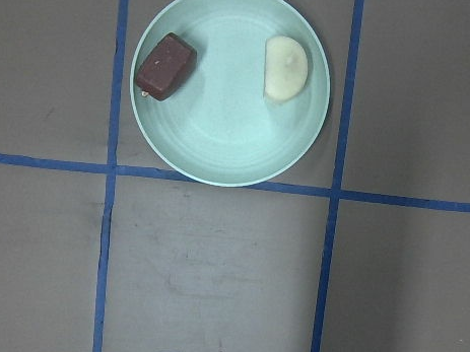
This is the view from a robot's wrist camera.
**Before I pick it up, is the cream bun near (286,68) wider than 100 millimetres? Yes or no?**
no

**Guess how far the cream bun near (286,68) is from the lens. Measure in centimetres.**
45.5 centimetres

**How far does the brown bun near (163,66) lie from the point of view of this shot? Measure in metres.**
0.451 metres

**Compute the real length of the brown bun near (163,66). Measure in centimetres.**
6.3 centimetres

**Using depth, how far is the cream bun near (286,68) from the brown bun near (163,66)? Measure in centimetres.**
11.8 centimetres

